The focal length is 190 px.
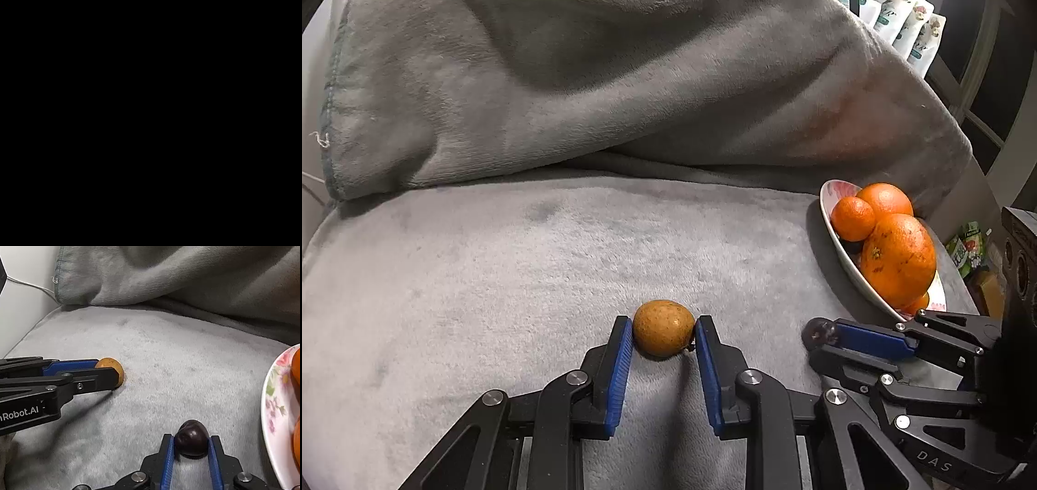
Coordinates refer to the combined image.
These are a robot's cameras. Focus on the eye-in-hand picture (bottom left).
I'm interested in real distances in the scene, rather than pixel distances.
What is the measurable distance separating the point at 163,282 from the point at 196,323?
2.55 inches

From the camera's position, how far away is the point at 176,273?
19.8 centimetres

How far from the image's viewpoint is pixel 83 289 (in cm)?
31.0

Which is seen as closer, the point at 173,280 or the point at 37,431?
the point at 37,431

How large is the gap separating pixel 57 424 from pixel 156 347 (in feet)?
0.419

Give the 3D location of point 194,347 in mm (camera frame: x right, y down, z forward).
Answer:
(45, -22, 191)

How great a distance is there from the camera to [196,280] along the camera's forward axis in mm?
198

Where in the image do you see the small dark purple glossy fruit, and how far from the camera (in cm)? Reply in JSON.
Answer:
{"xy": [192, 435], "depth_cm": 10.9}

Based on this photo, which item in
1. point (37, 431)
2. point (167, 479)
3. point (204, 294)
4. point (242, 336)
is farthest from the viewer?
point (204, 294)

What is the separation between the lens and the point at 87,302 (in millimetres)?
331

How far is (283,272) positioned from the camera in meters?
0.127

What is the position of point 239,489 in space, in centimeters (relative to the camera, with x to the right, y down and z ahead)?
(3.6, 5.1, 6.1)

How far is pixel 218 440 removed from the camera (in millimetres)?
101

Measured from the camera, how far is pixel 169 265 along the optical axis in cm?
20.2

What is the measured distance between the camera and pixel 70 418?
0.531 feet

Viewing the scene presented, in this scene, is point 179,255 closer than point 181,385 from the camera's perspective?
No

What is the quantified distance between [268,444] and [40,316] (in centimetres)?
45.5

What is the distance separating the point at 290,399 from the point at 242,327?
119 millimetres
